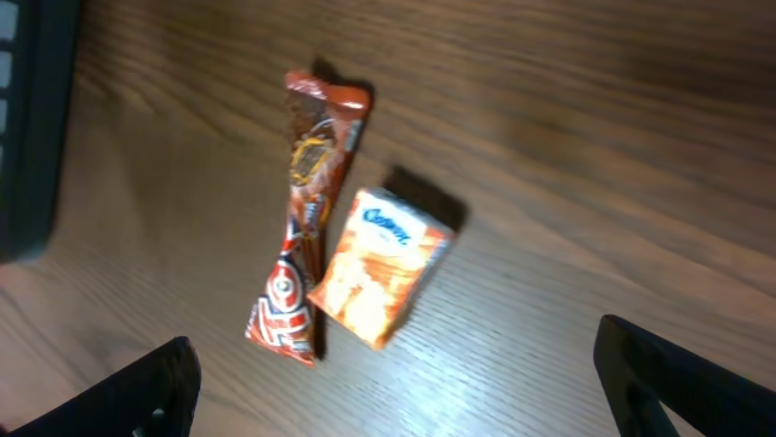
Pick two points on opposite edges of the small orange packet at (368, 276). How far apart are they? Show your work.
Real span: about 7.3 cm
Edge pixels: (340, 323), (411, 207)
Span in pixels = sqrt((411 - 340)^2 + (323 - 207)^2) = 136 px
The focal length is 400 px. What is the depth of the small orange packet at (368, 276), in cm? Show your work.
Distance from the camera = focal length * real span / span in pixels = 400 * 7.3 / 136 = 21.5 cm
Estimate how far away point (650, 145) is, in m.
0.178
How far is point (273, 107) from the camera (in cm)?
25.9
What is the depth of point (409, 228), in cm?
19.5
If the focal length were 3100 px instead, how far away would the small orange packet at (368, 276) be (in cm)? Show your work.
Distance from the camera = focal length * real span / span in pixels = 3100 * 7.3 / 136 = 166.4 cm
